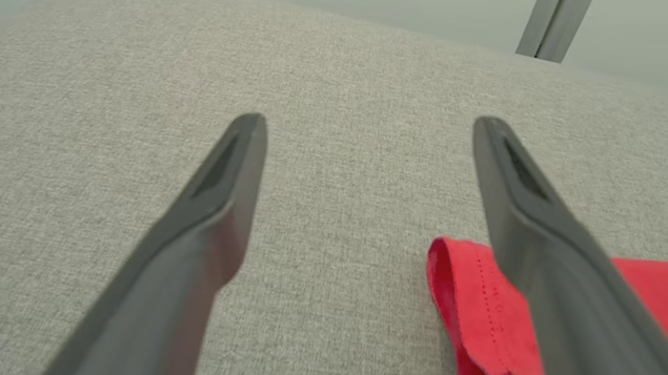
[request] How far is point x=17, y=249 from me, looking through this camera?
(A) 0.225 meters
(B) 0.469 meters
(C) 2.025 meters
(D) 0.974 meters
[reply] A
[request] How far from the camera would you say point x=518, y=185 is?
(A) 0.611 meters
(B) 0.165 meters
(C) 0.318 meters
(D) 0.086 meters
[reply] D
[request] Judging from the image, how far is point x=206, y=2 from point x=17, y=249?
(A) 0.283 meters
(B) 0.136 meters
(C) 0.197 meters
[reply] A
